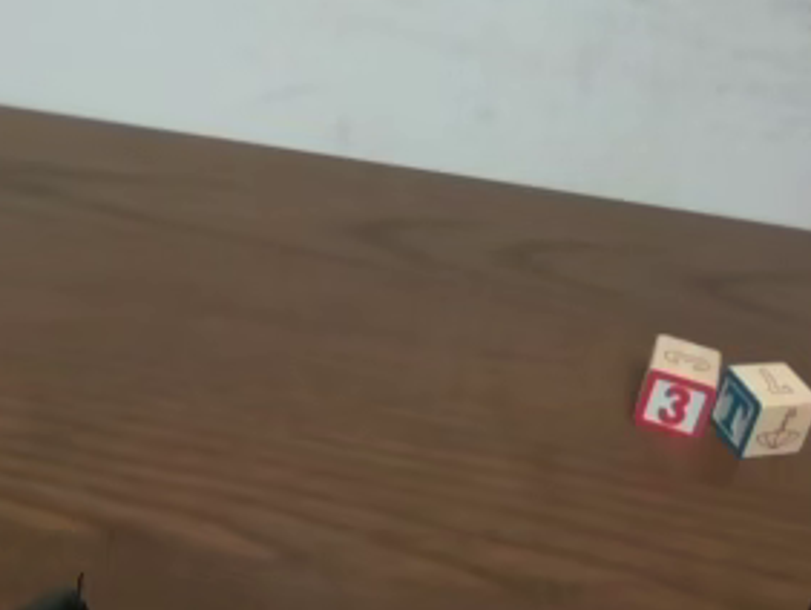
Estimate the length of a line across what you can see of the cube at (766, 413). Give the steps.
Physical span ≈ 3.8 cm
Opposite edges: (766, 363), (766, 453)
Apparent span = 453 - 363 = 90 px
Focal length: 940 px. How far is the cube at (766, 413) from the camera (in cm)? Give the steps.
Depth = focal length × physical span / apparent span = 940 × 3.8 / 90 = 39.7 cm
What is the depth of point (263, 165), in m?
0.581
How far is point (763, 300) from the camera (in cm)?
52.8
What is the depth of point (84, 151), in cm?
55.8
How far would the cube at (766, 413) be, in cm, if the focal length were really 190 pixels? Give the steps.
Depth = focal length × physical span / apparent span = 190 × 3.8 / 90 = 8.0 cm
